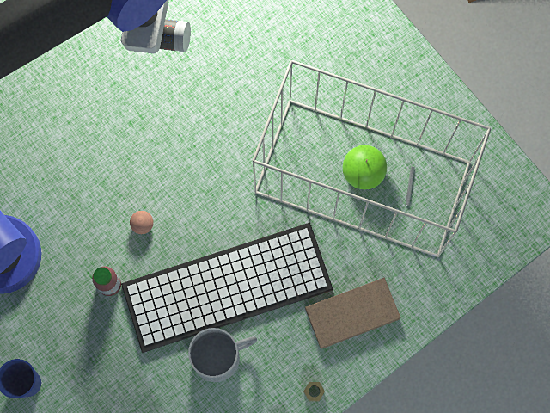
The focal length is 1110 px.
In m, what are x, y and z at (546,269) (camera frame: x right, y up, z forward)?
(0.681, -0.159, 2.791)

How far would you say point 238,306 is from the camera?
1977 mm

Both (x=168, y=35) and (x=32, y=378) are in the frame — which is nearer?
(x=168, y=35)

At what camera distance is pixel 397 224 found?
2.031 metres

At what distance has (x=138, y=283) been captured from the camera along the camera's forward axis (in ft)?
6.519

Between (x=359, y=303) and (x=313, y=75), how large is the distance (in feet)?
1.460

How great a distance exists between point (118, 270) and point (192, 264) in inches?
5.34

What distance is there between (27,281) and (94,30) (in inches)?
19.63

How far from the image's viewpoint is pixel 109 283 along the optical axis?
1.931 metres

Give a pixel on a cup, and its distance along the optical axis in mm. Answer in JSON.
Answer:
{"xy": [19, 379], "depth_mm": 1958}

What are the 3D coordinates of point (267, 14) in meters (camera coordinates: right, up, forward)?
(-0.014, 0.368, 2.131)

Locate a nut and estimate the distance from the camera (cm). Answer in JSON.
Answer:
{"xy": [316, 385], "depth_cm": 194.3}

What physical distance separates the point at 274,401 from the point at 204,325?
0.181 m

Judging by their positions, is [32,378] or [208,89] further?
[208,89]

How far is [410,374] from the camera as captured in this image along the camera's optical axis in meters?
2.728

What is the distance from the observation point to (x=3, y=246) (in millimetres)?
1797

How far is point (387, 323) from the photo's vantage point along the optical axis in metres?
1.980

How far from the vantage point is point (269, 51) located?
2113mm
